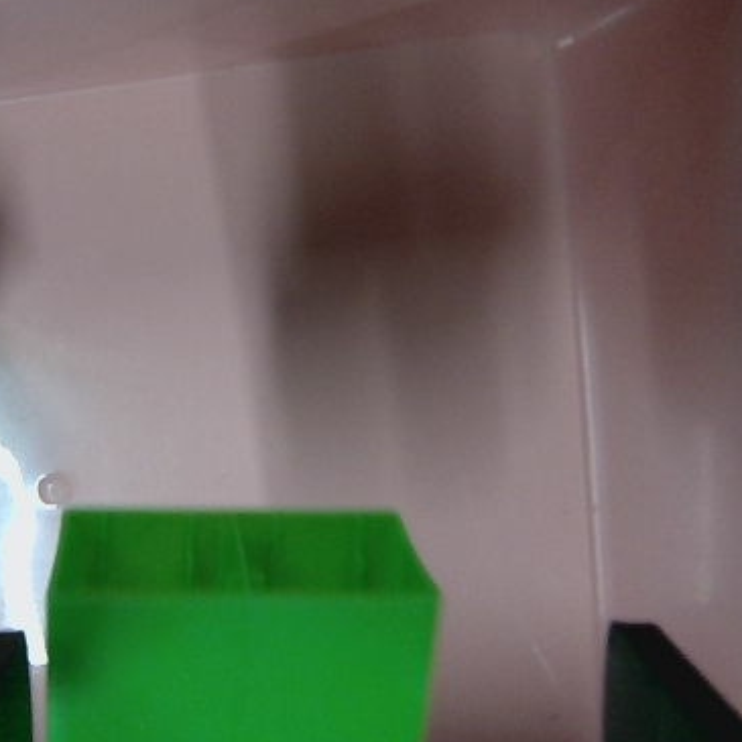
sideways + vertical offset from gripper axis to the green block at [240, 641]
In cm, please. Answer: 1.2 centimetres to the left and 0.9 centimetres up
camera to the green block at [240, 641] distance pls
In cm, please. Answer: 14.4 centimetres
